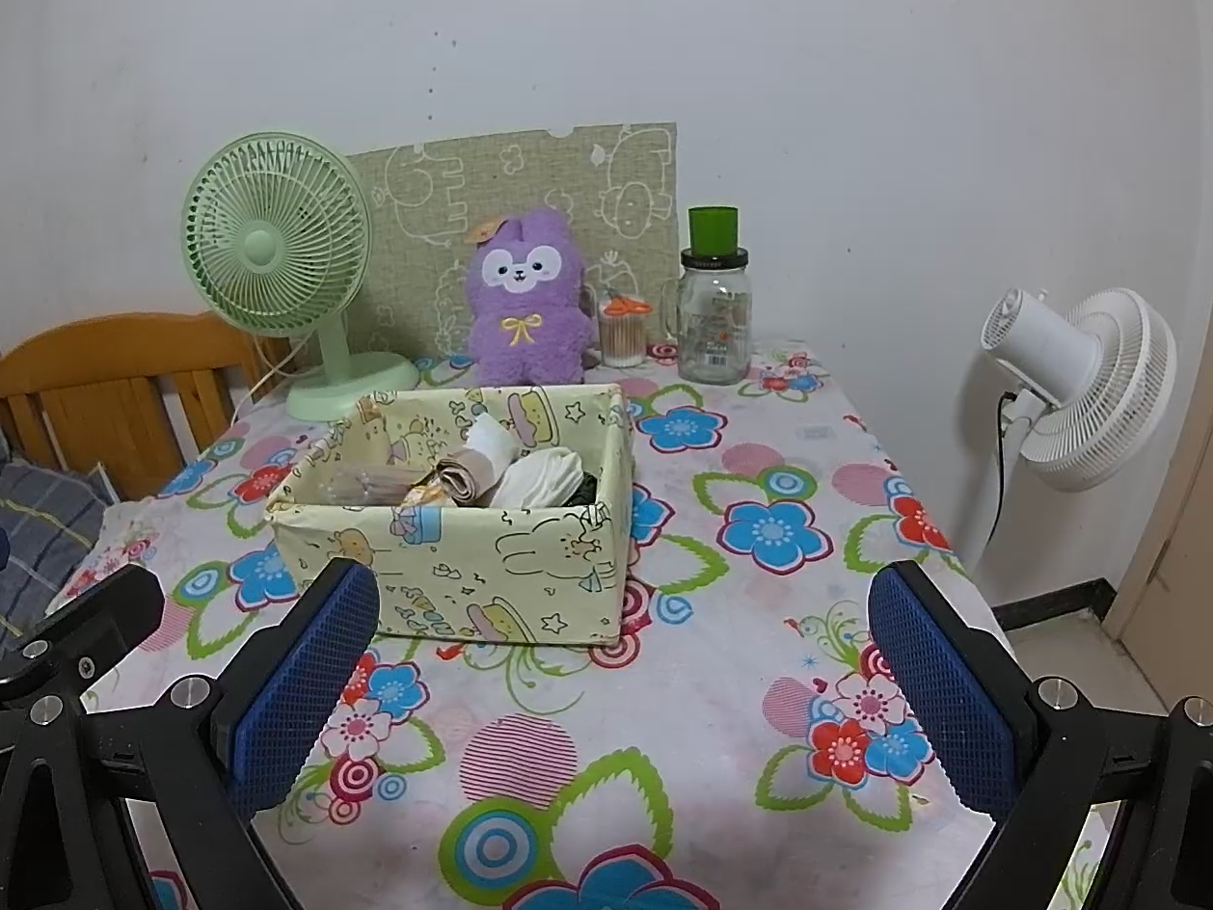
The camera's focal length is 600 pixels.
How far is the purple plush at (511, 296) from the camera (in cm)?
69.0
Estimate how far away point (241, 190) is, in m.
0.47
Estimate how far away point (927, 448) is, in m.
0.85
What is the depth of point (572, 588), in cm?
29.4
